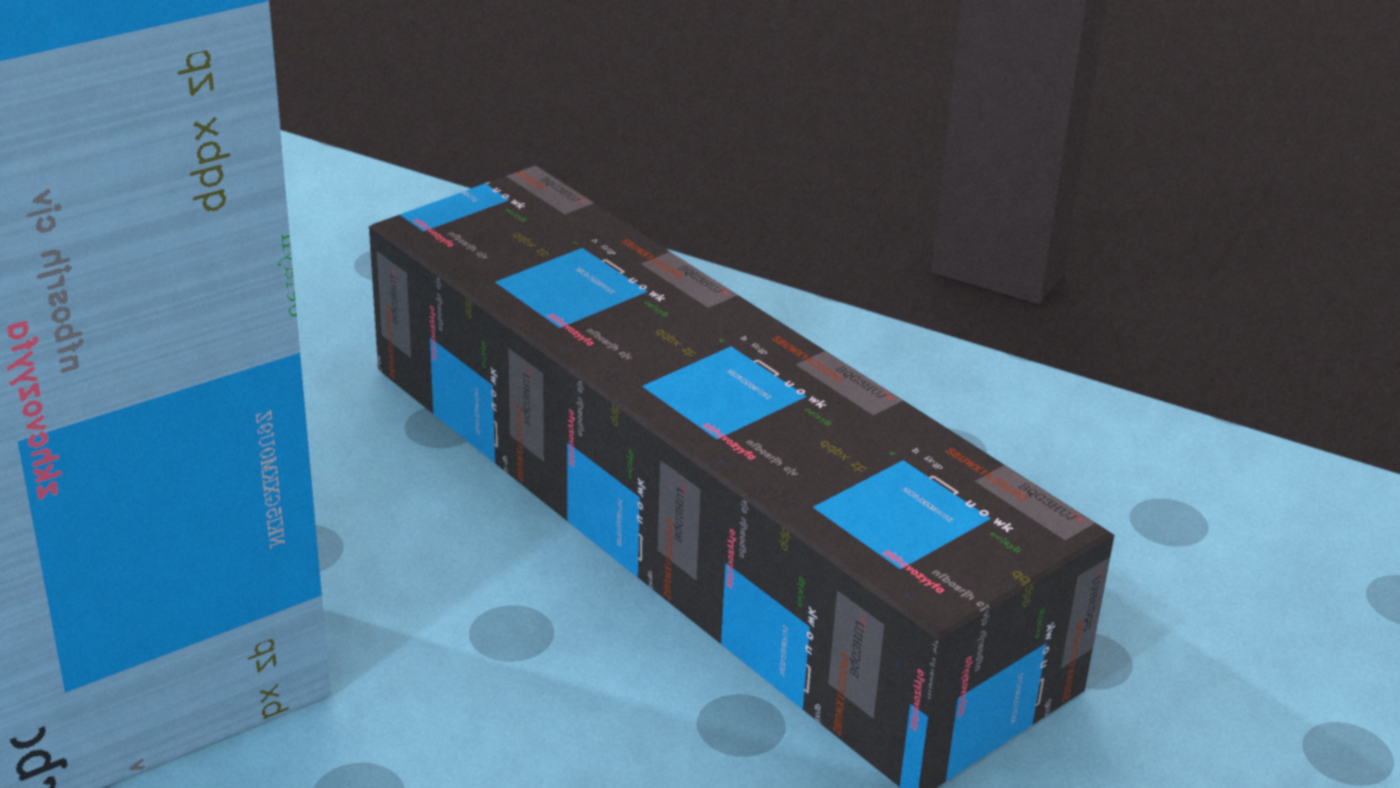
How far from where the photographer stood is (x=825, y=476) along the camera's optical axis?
1.279 feet

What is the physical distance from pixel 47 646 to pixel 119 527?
25mm

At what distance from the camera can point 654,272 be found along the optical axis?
448 millimetres

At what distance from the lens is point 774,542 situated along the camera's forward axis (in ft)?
1.252

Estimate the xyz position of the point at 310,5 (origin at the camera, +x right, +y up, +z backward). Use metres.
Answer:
(-0.519, 0.518, -2.742)

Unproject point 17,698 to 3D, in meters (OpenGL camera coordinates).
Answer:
(-0.116, -0.052, -0.350)

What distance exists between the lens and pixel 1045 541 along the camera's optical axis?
0.376 metres

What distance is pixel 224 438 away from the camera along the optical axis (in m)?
0.348

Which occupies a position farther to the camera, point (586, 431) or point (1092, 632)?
point (586, 431)

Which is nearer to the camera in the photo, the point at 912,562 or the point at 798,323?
the point at 912,562

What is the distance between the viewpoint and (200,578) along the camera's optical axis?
1.182 ft

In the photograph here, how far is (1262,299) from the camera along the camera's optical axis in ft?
7.252

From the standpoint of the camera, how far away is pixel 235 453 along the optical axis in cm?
35.1

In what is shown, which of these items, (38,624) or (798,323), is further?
(798,323)

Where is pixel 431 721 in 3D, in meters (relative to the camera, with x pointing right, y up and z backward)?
(-0.051, -0.062, -0.389)

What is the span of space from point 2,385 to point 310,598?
0.080 m

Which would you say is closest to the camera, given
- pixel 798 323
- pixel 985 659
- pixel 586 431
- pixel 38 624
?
pixel 38 624

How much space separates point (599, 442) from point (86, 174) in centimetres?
13.7

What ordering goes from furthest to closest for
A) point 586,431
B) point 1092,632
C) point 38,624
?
point 586,431, point 1092,632, point 38,624

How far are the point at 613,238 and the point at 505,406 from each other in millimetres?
47

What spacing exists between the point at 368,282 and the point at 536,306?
9.6cm

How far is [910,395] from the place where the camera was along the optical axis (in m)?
0.485

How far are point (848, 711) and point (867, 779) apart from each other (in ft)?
0.042
